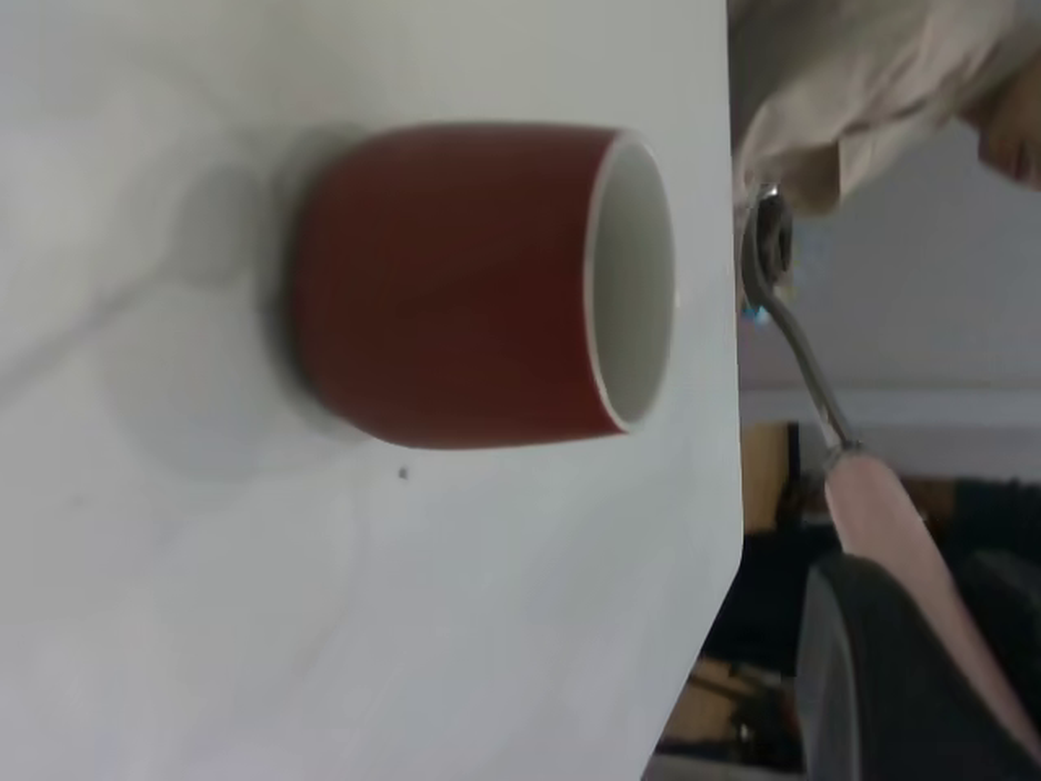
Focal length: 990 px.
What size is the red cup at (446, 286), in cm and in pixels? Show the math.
Physical span ≈ 11.3 cm
Opposite edges: (291, 286), (674, 286)
Span in pixels = 674 − 291 = 383 px
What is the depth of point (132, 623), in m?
0.231
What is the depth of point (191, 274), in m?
0.245
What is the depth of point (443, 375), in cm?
25.3
